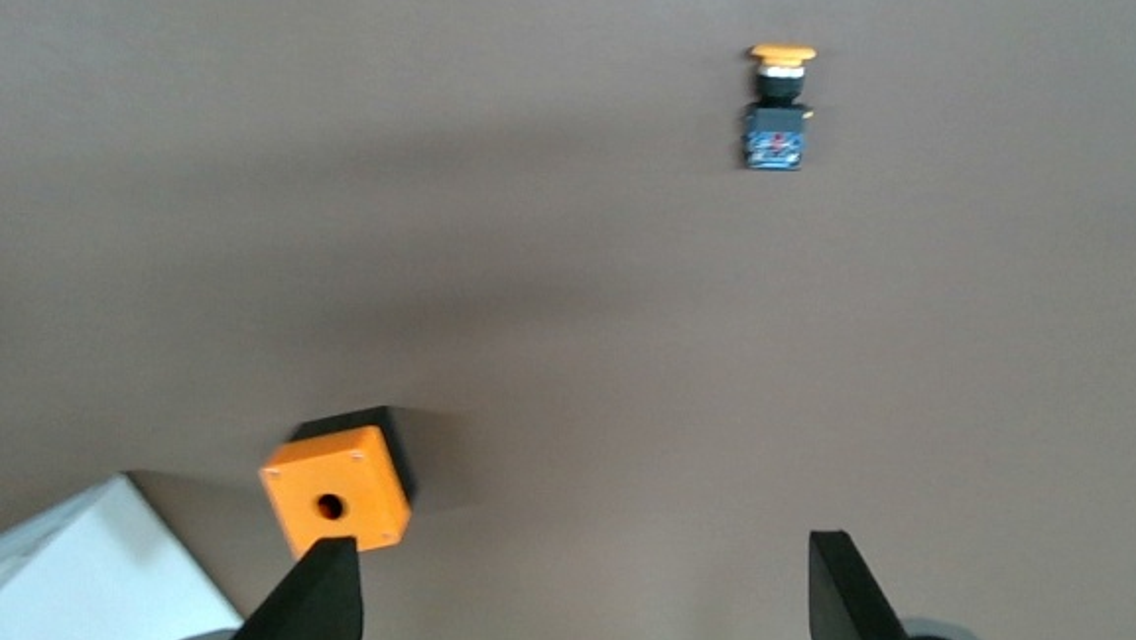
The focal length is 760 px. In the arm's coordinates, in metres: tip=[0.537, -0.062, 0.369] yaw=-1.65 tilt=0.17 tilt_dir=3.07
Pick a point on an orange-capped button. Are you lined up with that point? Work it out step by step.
Orange-capped button: pixel (776, 109)
Going straight down, the gripper lands at: (611, 204)
Error right in the picture ≈ 0.106 m
Error up in the picture ≈ 0.065 m
Picture right, in the arm's axes = (cos(yaw), sin(yaw)) = (cos(-1.65), sin(-1.65)) = (-0.079, -0.997)
Picture up, in the arm's axes = (-sin(yaw), cos(yaw)) = (0.997, -0.079)
Move = error right × picture right + error up × picture up = 0.106 × (-0.079, -0.997) + 0.065 × (0.997, -0.079) = (0.056, -0.111) m
Target = tip + move = (0.537, -0.062) + (0.056, -0.111) = (0.593, -0.173) m
Length of the move = √(0.056² + (-0.111)²) = 0.124 m
Lined up (within 0.02 m)? 0.124 ≥ 0.02, so no
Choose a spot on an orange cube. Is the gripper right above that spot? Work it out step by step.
Orange cube: pixel (339, 493)
Going straight down, the gripper lands at: (611, 204)
Error right in the picture ≈ -0.186 m
Error up in the picture ≈ -0.182 m
Picture right, in the arm's axes = (cos(yaw), sin(yaw)) = (cos(-1.65), sin(-1.65)) = (-0.079, -0.997)
Picture up, in the arm's axes = (-sin(yaw), cos(yaw)) = (0.997, -0.079)
Move = error right × picture right + error up × picture up = -0.186 × (-0.079, -0.997) + (-0.182) × (0.997, -0.079) = (-0.167, 0.200) m
Target = tip + move = (0.537, -0.062) + (-0.167, 0.200) = (0.370, 0.138) m
Length of the move = √((-0.167)² + 0.200²) = 0.261 m
Lined up (within 0.02 m)? 0.261 ≥ 0.02, so no
